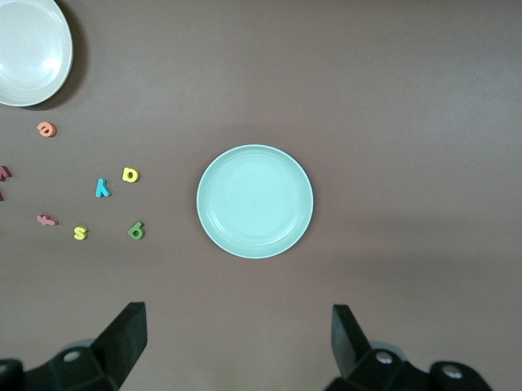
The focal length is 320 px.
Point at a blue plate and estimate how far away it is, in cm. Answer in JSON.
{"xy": [254, 203], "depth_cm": 55.9}
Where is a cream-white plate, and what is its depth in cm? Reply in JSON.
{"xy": [35, 32], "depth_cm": 52.7}
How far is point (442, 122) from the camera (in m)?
0.527
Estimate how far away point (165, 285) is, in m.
0.601
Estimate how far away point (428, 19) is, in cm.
50.2
